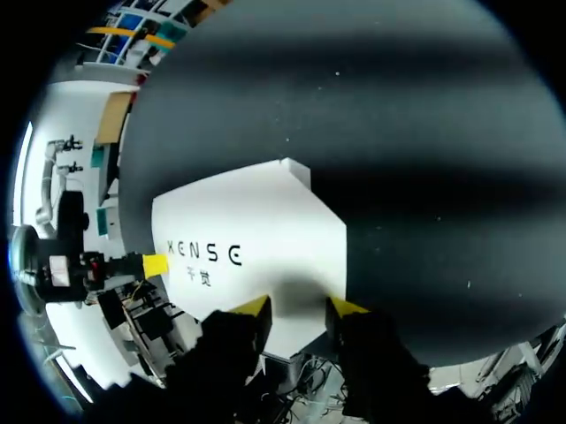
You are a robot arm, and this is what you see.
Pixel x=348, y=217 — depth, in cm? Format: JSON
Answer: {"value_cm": 13.5}
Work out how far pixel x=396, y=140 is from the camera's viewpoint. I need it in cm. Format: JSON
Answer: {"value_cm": 11.2}
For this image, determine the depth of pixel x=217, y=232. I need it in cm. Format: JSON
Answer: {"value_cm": 14.4}
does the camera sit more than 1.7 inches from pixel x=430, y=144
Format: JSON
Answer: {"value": true}
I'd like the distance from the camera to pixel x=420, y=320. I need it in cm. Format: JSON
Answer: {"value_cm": 11.6}
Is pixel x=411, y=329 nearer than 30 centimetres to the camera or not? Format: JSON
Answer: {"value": true}
